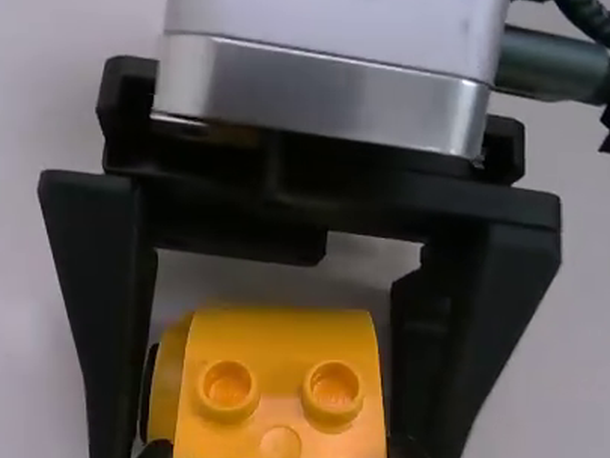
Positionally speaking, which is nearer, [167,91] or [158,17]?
[167,91]

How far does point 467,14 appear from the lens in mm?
87

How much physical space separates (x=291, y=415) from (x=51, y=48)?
0.784ft

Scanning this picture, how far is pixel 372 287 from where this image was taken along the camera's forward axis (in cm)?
20.5

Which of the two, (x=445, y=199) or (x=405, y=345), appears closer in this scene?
(x=445, y=199)

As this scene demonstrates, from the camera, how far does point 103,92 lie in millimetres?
129

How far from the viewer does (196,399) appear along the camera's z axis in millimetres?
90

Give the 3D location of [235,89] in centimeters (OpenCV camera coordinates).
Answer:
(-1.1, -2.2, 9.4)

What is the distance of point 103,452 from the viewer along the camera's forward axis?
0.126 m

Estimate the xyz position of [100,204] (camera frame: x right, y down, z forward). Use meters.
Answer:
(-0.043, -0.005, 0.121)

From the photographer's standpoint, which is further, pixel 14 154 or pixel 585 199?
pixel 585 199

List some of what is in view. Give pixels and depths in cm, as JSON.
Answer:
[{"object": "studded yellow block", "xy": [280, 446], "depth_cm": 8.8}]

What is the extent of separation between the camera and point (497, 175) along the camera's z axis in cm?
14.7

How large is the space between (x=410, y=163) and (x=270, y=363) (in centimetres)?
5.8

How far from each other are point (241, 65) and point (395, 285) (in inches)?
4.68

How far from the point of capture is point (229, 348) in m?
0.098

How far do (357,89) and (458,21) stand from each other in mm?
17

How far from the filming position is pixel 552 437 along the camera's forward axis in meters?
0.178
